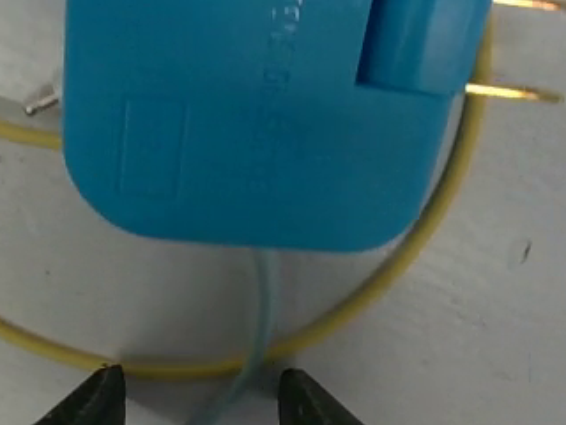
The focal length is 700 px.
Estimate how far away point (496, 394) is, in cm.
14.9
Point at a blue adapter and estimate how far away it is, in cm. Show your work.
Pixel: (276, 20)
Opposite edges: (67, 44), (473, 60)
Span in the image = sqrt((473 - 67)**2 + (60 - 44)**2) = 406 px
Physical span ~ 5.4 cm
Depth = focal length * physical span / span in the image = 700 * 5.4 / 406 = 9.3 cm
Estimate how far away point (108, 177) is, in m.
0.098
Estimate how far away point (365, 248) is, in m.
0.104
